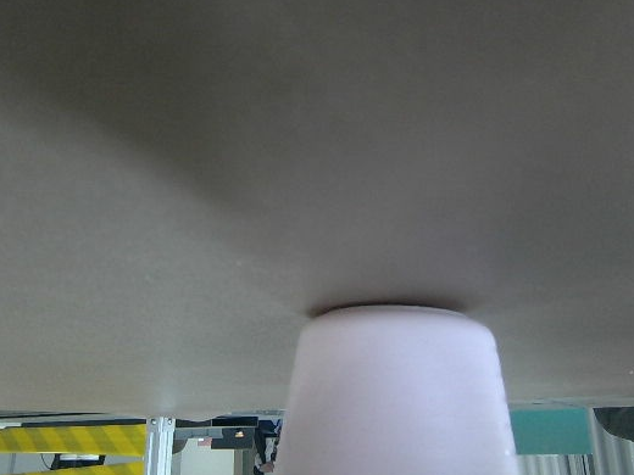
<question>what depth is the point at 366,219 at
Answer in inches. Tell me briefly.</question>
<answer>From the viewpoint of this photo, the point at 366,219 is 3.7 in away.</answer>
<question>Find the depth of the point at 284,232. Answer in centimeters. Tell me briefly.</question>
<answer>The range from the camera to the point at 284,232 is 10.0 cm.</answer>
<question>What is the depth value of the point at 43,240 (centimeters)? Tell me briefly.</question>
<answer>Looking through the camera, the point at 43,240 is about 10.3 cm away.</answer>
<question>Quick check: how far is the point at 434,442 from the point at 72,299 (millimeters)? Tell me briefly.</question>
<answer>The distance separating the point at 434,442 and the point at 72,299 is roughly 95 mm.</answer>
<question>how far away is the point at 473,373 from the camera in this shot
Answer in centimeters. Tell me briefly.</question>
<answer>The camera is separated from the point at 473,373 by 13.7 cm.</answer>
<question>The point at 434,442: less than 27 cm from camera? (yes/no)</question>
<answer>yes</answer>
